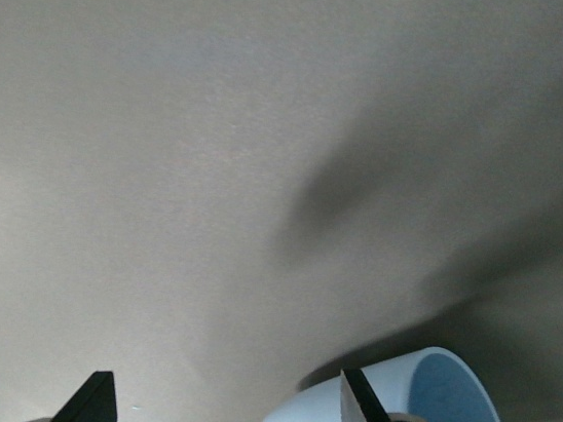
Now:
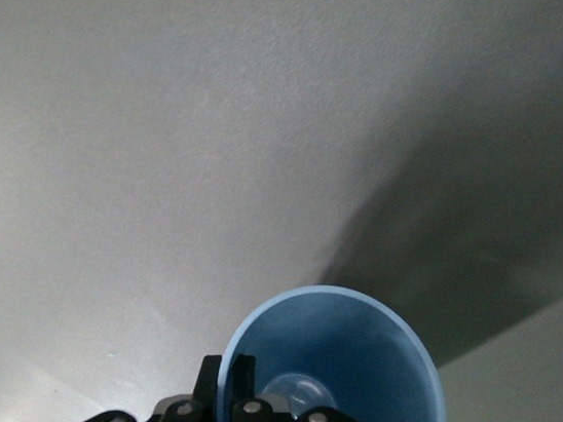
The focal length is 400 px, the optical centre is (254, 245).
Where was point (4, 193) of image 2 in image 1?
[53, 250]
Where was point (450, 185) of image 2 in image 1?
[506, 275]
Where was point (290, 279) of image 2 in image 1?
[338, 348]
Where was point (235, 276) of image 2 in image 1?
[282, 342]
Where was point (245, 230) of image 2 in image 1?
[298, 301]
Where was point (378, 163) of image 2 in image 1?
[438, 252]
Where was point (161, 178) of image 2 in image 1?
[221, 248]
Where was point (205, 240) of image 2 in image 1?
[257, 307]
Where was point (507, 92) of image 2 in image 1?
out of view
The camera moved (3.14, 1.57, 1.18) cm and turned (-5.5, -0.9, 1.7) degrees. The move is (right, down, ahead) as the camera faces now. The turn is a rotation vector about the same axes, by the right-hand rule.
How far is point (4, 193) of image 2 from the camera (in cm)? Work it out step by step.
In image 1: (53, 250)
Lens distortion: small
With the camera's turn undone = (53, 250) rotated by (5.5, 0.9, -1.7) degrees = (60, 217)
Parallax in x = 60 − 4 = 56 px
Pixels from centre = 60 − 254 = -194 px
Depth = (focal length × move right − pixels from centre × move ahead) / parallax = (400 × 3.14 − (-194) × 1.18) / 56 = (1256 − (-228.92)) / 56 = 1484.92 / 56 = 26.5 cm
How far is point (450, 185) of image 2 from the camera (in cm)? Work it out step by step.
In image 1: (506, 275)
Lens distortion: small
With the camera's turn undone = (506, 275) rotated by (5.5, 0.9, -1.7) degrees = (515, 229)
Parallax in x = 515 − 450 = 65 px
Pixels from centre = 515 − 254 = 261 px
Depth = (focal length × move right − pixels from centre × move ahead) / parallax = (400 × 3.14 − 261 × 1.18) / 65 = (1256 − 307.98) / 65 = 948.02 / 65 = 14.6 cm
